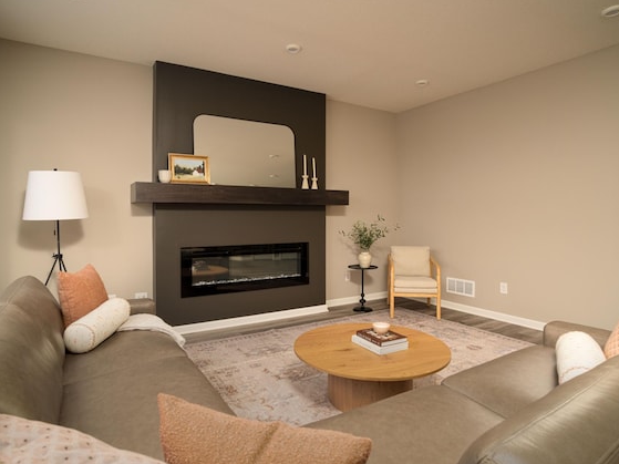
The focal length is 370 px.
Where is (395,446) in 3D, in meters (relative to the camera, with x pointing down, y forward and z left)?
(0.69, 1.19, -0.27)

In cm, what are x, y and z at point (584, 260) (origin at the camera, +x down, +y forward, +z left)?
(28, 370, -269)

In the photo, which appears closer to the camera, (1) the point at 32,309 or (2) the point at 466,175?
(1) the point at 32,309

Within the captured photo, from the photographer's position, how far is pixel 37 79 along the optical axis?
3.30 m

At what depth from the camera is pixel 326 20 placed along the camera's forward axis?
2.95 meters

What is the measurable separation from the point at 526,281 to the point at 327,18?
3401mm

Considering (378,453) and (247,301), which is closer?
(378,453)

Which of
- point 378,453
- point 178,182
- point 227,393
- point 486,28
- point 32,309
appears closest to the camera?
point 378,453

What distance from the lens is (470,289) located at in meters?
4.68

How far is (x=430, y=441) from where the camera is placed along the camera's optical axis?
1.22 m

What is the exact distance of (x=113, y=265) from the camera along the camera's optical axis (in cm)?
365

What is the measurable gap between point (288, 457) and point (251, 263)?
3838mm

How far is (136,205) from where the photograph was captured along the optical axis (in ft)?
12.4

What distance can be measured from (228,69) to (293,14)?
126 cm

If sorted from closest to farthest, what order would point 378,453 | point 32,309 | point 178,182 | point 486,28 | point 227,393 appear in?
point 378,453
point 32,309
point 227,393
point 486,28
point 178,182

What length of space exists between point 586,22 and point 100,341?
4237 millimetres

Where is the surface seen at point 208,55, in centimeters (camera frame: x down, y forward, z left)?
(-171, 355, 98)

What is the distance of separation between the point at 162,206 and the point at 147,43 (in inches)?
59.3

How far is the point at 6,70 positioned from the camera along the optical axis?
125 inches

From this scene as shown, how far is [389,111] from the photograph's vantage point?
220 inches

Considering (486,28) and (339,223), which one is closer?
(486,28)

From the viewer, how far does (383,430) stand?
127 centimetres

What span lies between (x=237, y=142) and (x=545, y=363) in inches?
136
